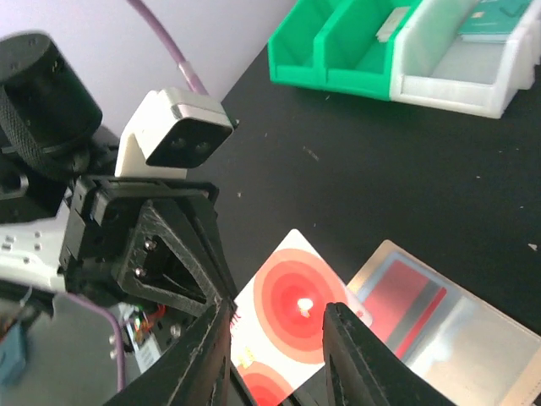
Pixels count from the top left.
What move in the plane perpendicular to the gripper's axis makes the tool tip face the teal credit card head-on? About 24.9 cm to the right and 9.7 cm up.
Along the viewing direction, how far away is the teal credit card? Approximately 37.4 cm.
